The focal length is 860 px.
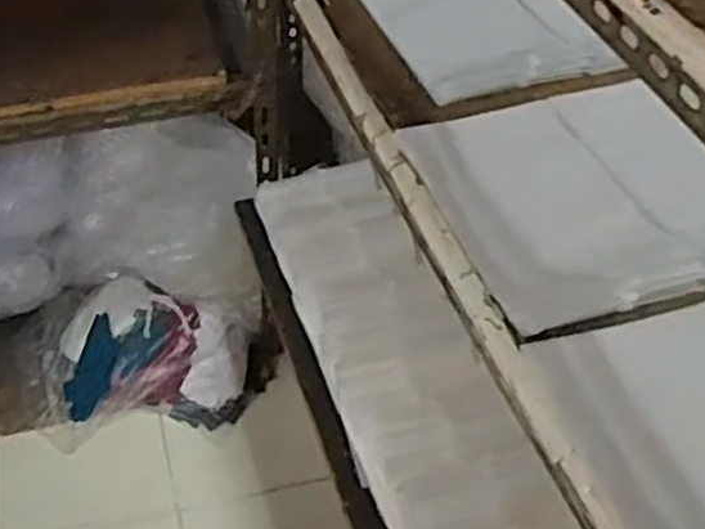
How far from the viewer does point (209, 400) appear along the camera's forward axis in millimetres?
1622

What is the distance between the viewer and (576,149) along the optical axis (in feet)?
2.899

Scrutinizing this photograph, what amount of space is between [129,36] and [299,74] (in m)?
0.339

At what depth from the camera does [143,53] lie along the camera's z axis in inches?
54.44

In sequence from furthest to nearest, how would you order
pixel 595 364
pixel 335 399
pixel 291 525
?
pixel 291 525, pixel 335 399, pixel 595 364

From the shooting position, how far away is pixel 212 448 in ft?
5.261

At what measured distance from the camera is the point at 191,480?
1.589m

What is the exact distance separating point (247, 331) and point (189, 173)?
0.323 m

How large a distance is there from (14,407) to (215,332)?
0.411 metres

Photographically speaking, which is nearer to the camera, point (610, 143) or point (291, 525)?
point (610, 143)

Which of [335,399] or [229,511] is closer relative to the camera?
[335,399]

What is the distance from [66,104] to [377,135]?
1.602 ft

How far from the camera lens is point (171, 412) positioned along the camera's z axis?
1608 mm

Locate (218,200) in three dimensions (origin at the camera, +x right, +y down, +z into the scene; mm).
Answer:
(-238, -114, 1498)

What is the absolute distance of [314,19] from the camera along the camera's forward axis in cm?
101.2

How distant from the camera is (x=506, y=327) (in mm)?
730

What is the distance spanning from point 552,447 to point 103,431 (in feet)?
3.614

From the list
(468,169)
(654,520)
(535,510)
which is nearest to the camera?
(654,520)

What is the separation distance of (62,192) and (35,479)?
52.2 centimetres

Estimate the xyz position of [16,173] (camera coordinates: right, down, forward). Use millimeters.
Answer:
(-642, -172, 1570)

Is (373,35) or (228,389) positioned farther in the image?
(228,389)

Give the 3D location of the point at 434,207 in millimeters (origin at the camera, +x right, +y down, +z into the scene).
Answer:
(72, -54, 808)

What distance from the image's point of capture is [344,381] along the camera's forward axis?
105.4 centimetres
